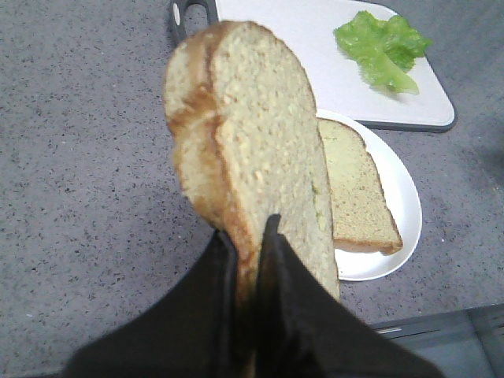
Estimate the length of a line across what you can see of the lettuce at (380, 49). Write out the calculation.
Physical span: about 11.2 cm
Edges: (335, 37), (414, 58)
Span in pixels = sqrt((414 - 335)^2 + (58 - 37)^2) = 82 px
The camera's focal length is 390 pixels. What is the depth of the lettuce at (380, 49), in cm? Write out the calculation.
Distance from the camera = focal length * physical span / span in pixels = 390 * 11.2 / 82 = 53.3 cm
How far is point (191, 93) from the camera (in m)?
0.113
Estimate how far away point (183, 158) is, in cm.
11.4
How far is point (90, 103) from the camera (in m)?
0.353
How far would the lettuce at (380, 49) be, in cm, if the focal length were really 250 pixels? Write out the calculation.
Distance from the camera = focal length * physical span / span in pixels = 250 * 11.2 / 82 = 34.1 cm
